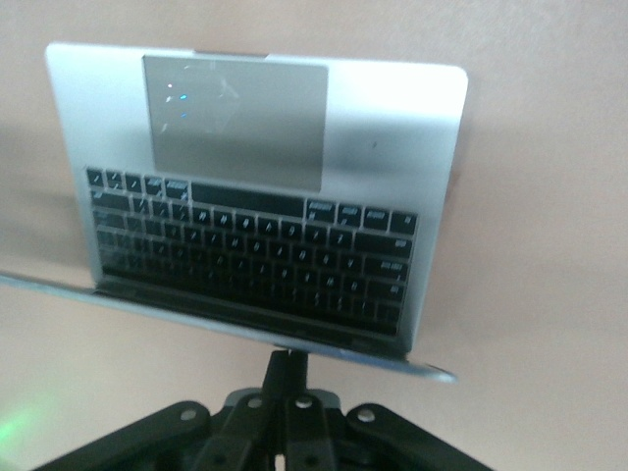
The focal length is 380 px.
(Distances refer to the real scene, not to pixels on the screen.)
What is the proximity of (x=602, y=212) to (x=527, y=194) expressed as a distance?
46 millimetres

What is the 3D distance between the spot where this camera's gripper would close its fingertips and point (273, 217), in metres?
0.141

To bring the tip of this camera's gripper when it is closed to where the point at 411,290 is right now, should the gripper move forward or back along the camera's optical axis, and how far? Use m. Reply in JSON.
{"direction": "forward", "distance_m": 0.111}

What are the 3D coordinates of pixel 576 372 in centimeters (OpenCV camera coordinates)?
(19.1, 10.0, 27.7)

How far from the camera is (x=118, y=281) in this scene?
13.74 inches

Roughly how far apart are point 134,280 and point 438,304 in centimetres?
26.3

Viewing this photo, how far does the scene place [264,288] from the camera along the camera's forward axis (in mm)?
308

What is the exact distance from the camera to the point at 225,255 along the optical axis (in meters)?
0.306

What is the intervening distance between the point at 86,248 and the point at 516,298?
1.195ft

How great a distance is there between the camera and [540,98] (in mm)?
219

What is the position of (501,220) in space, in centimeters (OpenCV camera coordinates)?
(12.3, -1.1, 25.0)

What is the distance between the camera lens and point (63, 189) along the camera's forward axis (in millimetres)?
331

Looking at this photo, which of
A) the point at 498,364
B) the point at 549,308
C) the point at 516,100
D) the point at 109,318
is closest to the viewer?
the point at 516,100

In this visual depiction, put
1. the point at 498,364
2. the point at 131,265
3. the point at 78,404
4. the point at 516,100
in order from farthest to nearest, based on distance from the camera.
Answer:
the point at 78,404, the point at 131,265, the point at 498,364, the point at 516,100

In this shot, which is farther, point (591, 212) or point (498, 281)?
point (498, 281)

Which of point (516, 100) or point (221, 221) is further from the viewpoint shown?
point (221, 221)

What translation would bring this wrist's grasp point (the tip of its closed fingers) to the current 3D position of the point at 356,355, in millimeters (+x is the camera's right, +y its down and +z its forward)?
(40, 26, 110)

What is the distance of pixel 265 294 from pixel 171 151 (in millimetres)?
132

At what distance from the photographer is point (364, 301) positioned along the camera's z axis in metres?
0.288

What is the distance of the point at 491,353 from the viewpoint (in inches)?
11.35

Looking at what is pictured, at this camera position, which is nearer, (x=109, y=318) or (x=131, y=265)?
(x=131, y=265)

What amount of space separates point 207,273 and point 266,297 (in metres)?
0.054

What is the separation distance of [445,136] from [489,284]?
4.35 inches

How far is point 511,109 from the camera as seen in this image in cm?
22.5

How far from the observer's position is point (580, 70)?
0.210 metres

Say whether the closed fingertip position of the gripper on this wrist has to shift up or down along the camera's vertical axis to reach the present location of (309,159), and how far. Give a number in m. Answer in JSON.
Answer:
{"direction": "up", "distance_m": 0.113}

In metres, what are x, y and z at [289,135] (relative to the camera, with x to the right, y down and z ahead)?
(-0.018, -0.068, 0.257)
